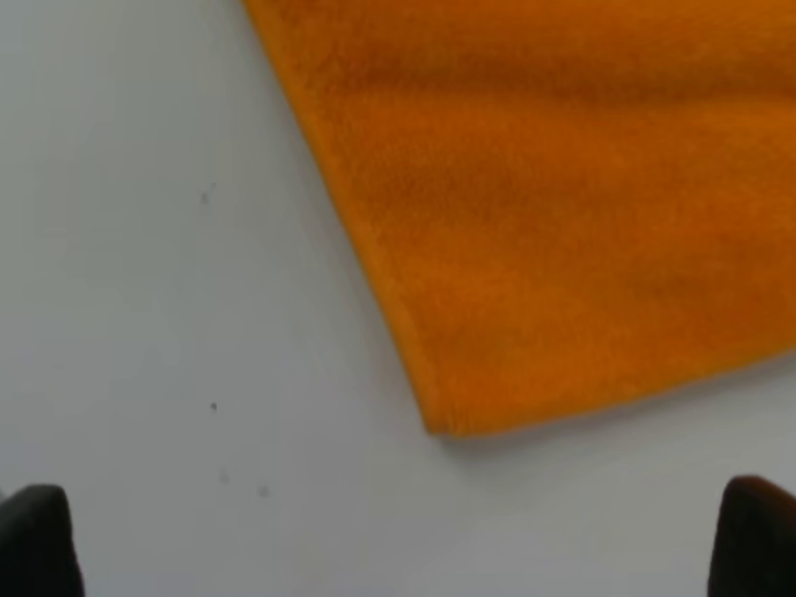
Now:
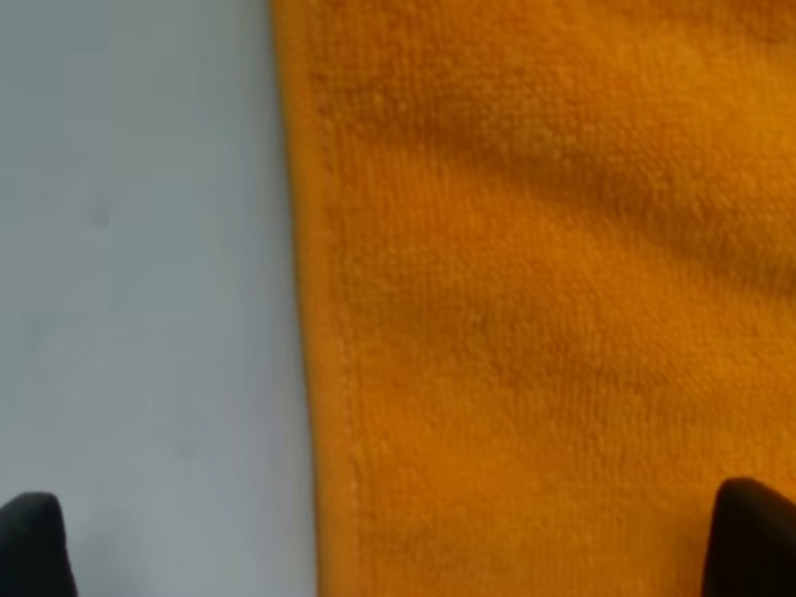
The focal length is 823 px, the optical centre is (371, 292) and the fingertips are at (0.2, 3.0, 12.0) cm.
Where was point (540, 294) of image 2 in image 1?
[480, 153]
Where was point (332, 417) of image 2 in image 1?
[379, 274]
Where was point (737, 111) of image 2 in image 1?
out of view
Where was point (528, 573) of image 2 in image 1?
[543, 342]
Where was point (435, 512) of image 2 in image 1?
[464, 315]
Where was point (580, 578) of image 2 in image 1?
[582, 336]
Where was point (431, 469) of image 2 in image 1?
[453, 288]
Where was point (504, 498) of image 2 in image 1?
[509, 296]
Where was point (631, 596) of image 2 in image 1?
[622, 339]
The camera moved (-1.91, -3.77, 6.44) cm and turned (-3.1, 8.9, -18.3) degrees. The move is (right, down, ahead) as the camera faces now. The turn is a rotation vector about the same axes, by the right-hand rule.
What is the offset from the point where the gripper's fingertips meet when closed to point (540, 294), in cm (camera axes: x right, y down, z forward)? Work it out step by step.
In image 1: (480, 153)
Lens distortion: small
Without the rotation = (480, 153) rotated by (3.1, -8.9, 18.3) degrees = (399, 131)
Parallax in y = 131 - 294 = -163 px
Pixels from centre = 131 - 292 = -161 px
Depth = (focal length × move down - pixels from centre × move ahead) / parallax = (823 × (-3.77) - (-161) × 6.44) / (-163) = (-3102.71 - (-1036.84)) / (-163) = -2065.87 / (-163) = 12.7 cm
Right of the camera = (x - centre x) × depth / focal length = (540 - 371) × 12.7 / 823 = 2.6 cm
Down from the camera = (y - centre y) × depth / focal length = (294 - 292) × 12.7 / 823 = 0.0 cm
From the fingertips = (right, down, depth) - fingertips = (2.6, 0.0, 12.7) - (0.2, 3.0, 12.0) = (2.4, -3.0, 0.7) cm
Between the fingers? no
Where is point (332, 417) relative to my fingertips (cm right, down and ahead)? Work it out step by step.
In image 1: (379, 274)
Lens distortion: small
Without the rotation = (379, 274) rotated by (3.1, -8.9, 18.3) degrees = (265, 213)
Parallax in y = 213 - 417 = -204 px
Pixels from centre = 213 - 292 = -79 px
Depth = (focal length × move down - pixels from centre × move ahead) / parallax = (823 × (-3.77) - (-79) × 6.44) / (-204) = (-3102.71 - (-508.76)) / (-204) = -2593.95 / (-204) = 12.7 cm
Right of the camera = (x - centre x) × depth / focal length = (332 - 371) × 12.7 / 823 = -0.6 cm
Down from the camera = (y - centre y) × depth / focal length = (417 - 292) × 12.7 / 823 = 1.9 cm
From the fingertips = (right, down, depth) - fingertips = (-0.6, 1.9, 12.7) - (0.2, 3.0, 12.0) = (-0.8, -1.1, 0.7) cm
Between the fingers? maybe
